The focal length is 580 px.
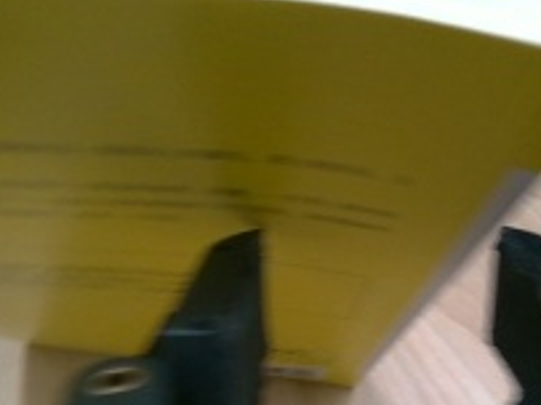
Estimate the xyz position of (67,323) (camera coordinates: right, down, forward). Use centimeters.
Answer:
(-7.2, 4.4, 21.5)

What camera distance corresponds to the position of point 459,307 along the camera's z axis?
11.42 inches

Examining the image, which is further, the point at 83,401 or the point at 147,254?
the point at 147,254

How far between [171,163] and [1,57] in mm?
34

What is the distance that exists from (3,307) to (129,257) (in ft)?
0.246

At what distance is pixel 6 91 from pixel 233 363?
0.060 meters

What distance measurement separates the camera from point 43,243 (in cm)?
15.3

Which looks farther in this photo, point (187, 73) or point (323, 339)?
point (323, 339)

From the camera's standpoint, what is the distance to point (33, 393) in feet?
0.797

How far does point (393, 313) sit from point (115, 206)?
8.8cm

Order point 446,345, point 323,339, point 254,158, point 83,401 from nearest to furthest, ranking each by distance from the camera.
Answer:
point 83,401, point 254,158, point 323,339, point 446,345

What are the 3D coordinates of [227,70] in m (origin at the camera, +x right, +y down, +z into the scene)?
(-0.006, -0.020, 0.091)

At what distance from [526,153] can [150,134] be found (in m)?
0.067

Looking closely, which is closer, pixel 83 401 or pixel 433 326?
pixel 83 401

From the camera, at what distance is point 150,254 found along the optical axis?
0.494 ft

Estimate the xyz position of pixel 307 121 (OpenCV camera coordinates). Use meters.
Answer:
(0.007, -0.014, 0.100)

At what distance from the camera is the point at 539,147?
0.098 metres

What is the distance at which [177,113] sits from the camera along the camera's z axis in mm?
101

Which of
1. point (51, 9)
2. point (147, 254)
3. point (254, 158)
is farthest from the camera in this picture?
point (147, 254)

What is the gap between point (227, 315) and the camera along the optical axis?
0.074 meters

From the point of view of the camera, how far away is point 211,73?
9.2cm

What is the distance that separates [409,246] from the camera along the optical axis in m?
0.134

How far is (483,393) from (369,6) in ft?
0.720
